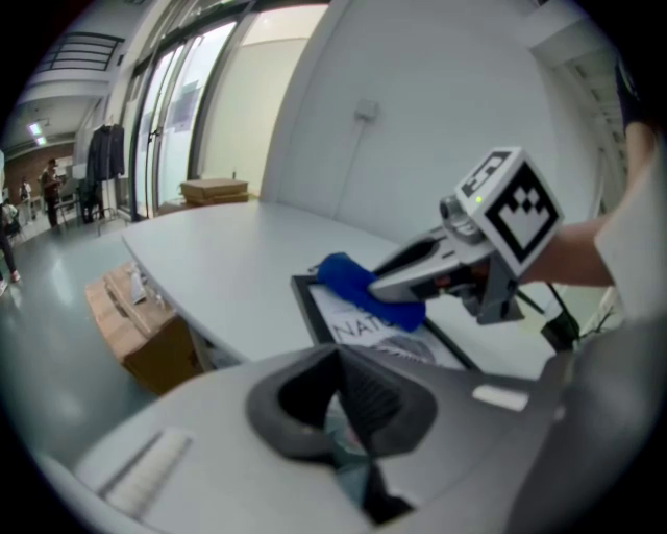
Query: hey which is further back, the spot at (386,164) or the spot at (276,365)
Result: The spot at (386,164).
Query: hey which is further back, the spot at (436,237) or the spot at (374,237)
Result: The spot at (374,237).
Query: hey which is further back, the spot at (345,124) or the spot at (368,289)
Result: The spot at (345,124).
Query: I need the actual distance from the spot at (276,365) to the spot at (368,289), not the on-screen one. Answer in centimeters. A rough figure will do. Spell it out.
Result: Thirteen centimetres.
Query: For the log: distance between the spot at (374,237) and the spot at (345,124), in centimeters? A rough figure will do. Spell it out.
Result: Forty-nine centimetres.
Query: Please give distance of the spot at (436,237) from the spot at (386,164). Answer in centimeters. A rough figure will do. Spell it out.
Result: Fifty-seven centimetres.
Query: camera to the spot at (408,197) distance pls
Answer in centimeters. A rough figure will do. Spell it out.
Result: Fifty-nine centimetres.
